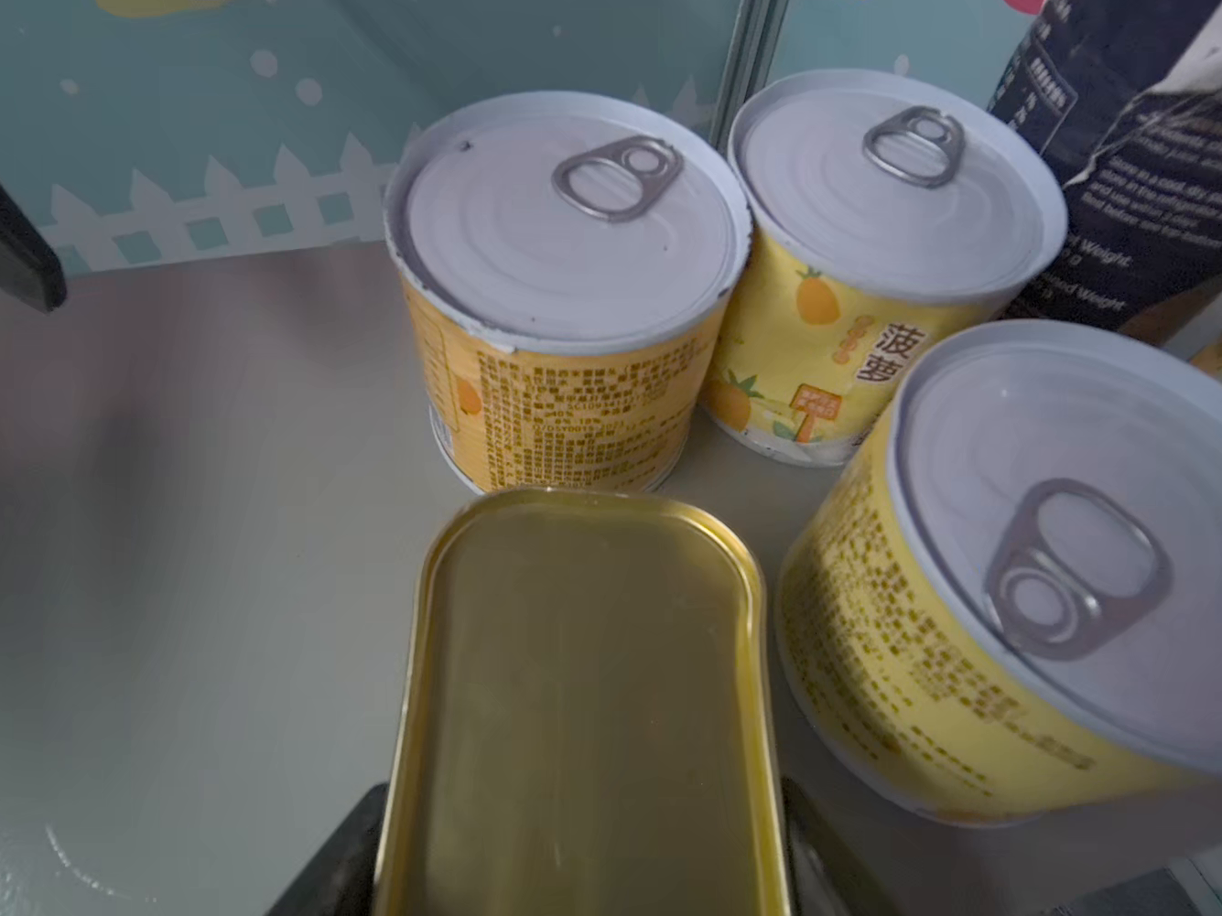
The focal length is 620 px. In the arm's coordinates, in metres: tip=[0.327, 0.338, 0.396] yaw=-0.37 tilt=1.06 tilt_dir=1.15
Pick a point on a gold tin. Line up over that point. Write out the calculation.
Gold tin: at (578, 881)
Where the gripper would land: (578, 826)
Offset right in the image ≈ -0.002 m
Offset up in the image ≈ -0.007 m
Image right, in the arm's axes = (cos(yaw), sin(yaw)) = (cos(-0.37), sin(-0.37)) = (0.932, -0.362)
Image up, in the arm's axes = (-sin(yaw), cos(yaw)) = (0.362, 0.932)
Move = offset right × image right + offset up × image up = -0.002 × (0.932, -0.362) + (-0.007) × (0.362, 0.932) = (-0.004, -0.006) m
New position = tip + move = (0.327, 0.338) + (-0.004, -0.006) = (0.323, 0.332) m
Distance to move = √((-0.004)² + (-0.006)²) = 0.007 m
Lined up to begin with (within 0.02 m)? 0.007 < 0.02, so yes
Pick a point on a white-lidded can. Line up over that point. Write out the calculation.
White-lidded can: at (566, 210)
Where the gripper would land: (578, 826)
Offset right in the image ≈ -0.005 m
Offset up in the image ≈ 0.103 m
Image right, in the arm's axes = (cos(yaw), sin(yaw)) = (cos(-0.37), sin(-0.37)) = (0.932, -0.362)
Image up, in the arm's axes = (-sin(yaw), cos(yaw)) = (0.362, 0.932)
Move = offset right × image right + offset up × image up = -0.005 × (0.932, -0.362) + 0.103 × (0.362, 0.932) = (0.033, 0.098) m
New position = tip + move = (0.327, 0.338) + (0.033, 0.098) = (0.360, 0.436) m
Distance to move = √(0.033² + 0.098²) = 0.103 m
Lined up to begin with (within 0.02 m)? 0.103 ≥ 0.02, so no
